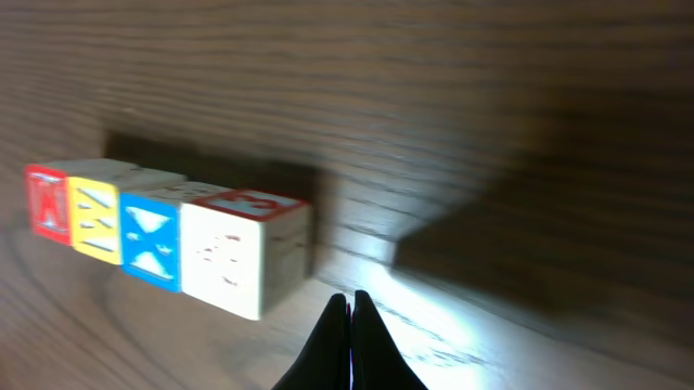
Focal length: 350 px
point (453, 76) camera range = 9.4 centimetres
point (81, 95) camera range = 16.9 centimetres
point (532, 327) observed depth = 9.6 centimetres
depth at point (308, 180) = 12.0 centimetres
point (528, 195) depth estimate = 9.1 centimetres
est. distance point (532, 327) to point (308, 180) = 8.0 centimetres
